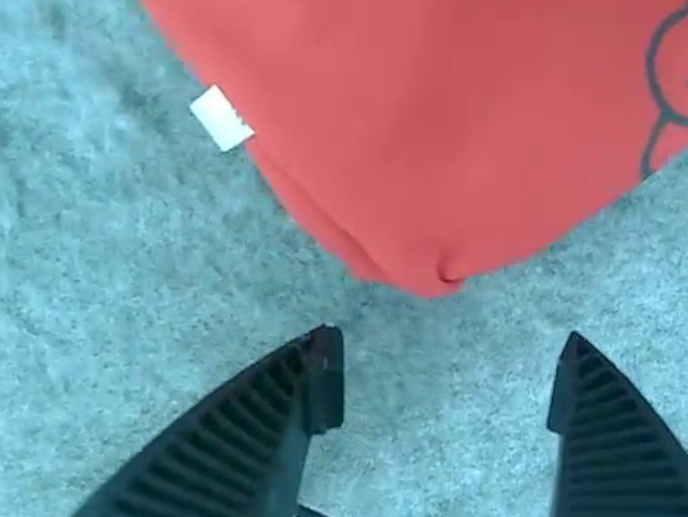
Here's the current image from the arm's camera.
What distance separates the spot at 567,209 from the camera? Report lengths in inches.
About 6.4 inches
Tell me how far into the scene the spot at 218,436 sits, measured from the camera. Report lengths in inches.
About 3.9 inches
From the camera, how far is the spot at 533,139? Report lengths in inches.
About 6.1 inches
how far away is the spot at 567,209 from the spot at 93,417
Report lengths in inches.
About 7.2 inches
